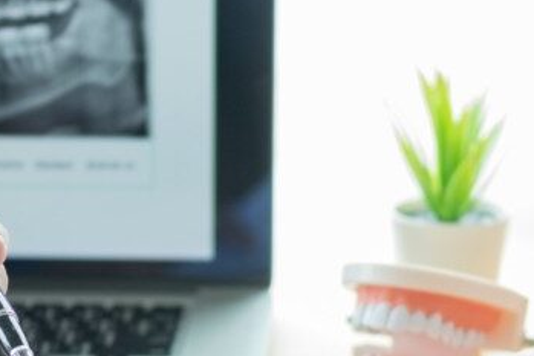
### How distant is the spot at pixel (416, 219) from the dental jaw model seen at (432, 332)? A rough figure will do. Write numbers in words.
Twenty-two centimetres

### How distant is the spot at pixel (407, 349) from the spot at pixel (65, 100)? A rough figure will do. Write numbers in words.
Thirty-two centimetres

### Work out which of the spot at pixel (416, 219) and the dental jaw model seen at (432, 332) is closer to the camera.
The dental jaw model seen at (432, 332)

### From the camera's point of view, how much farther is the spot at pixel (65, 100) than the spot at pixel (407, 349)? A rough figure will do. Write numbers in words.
Twenty-one centimetres

